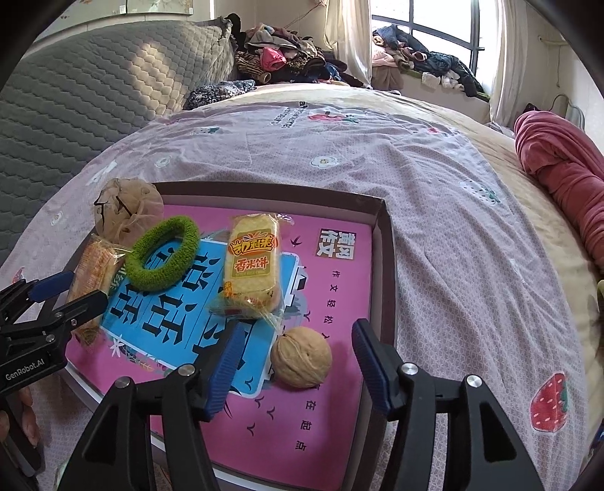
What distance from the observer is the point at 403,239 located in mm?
193

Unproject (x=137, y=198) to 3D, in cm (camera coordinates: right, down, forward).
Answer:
(-16.8, -6.7, 19.0)

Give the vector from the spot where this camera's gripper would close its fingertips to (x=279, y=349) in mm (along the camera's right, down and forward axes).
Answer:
(-12, 9, -13)

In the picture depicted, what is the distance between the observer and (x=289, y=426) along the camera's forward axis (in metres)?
0.107

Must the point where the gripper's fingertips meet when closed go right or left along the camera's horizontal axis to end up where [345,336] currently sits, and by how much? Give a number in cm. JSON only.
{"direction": "right", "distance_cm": 2.8}

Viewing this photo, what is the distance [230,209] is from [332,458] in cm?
22.8

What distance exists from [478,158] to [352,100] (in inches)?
21.96

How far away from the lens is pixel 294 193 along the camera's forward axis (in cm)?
20.8

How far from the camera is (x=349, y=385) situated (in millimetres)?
121

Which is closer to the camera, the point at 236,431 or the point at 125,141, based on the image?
the point at 236,431

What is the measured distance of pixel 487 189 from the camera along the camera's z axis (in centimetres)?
26.3

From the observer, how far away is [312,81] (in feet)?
3.928

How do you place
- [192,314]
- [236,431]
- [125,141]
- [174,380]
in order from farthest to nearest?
[125,141] → [192,314] → [236,431] → [174,380]

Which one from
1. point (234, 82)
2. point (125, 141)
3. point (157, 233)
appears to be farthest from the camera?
point (234, 82)

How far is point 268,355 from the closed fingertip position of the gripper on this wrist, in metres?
0.031

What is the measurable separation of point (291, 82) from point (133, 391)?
1.683m

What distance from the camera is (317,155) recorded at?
29.1 cm

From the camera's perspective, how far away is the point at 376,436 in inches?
3.28

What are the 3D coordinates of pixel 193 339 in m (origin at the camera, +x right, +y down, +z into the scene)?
(-0.074, 0.052, 0.143)

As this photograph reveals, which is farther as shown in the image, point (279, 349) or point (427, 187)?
point (427, 187)

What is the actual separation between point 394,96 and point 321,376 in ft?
4.104

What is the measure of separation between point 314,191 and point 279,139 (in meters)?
0.192

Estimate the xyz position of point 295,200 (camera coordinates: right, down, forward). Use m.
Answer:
(-0.004, -0.059, 0.211)

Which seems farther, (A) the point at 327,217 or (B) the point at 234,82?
(B) the point at 234,82

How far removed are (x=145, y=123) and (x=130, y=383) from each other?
971 millimetres

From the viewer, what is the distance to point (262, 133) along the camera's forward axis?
0.357m

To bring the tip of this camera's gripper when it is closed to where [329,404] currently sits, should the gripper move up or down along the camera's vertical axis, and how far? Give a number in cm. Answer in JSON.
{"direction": "down", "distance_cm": 4.4}
